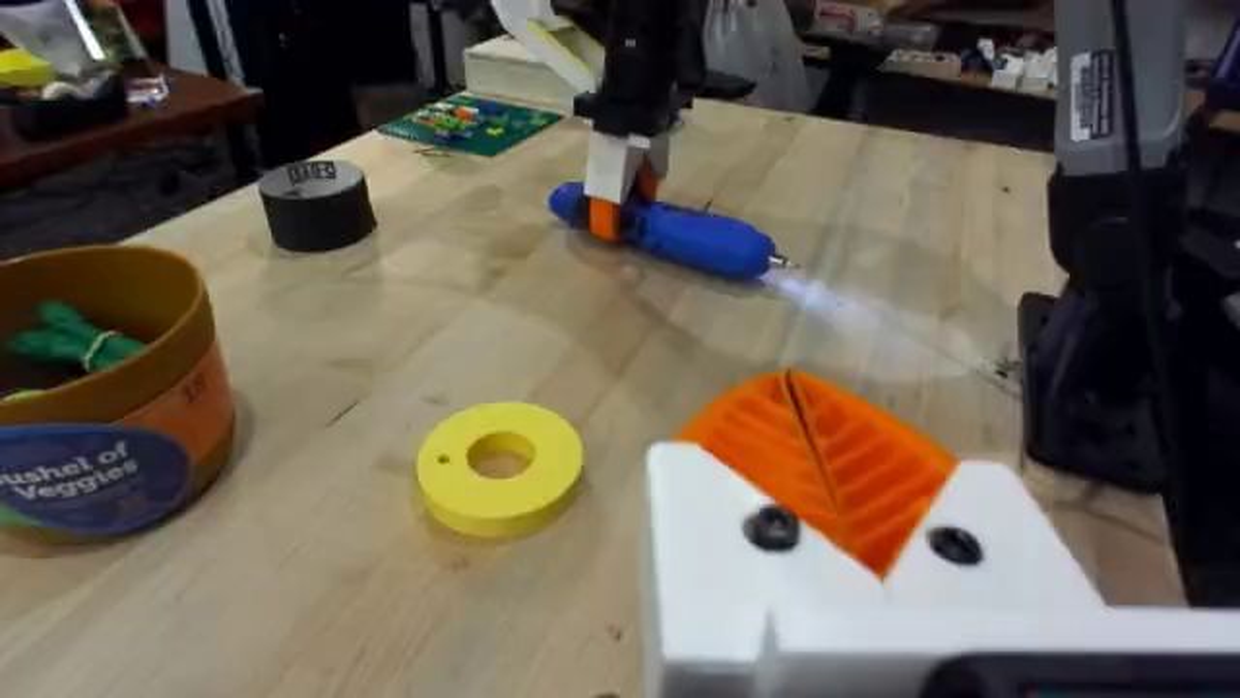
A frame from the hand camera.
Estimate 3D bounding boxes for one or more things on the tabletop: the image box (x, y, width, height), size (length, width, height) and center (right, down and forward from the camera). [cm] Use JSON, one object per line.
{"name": "yellow ring", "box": [417, 403, 166, 134], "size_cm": [8.5, 8.3, 1.6], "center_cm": [-6.5, 6.6, 37.9]}

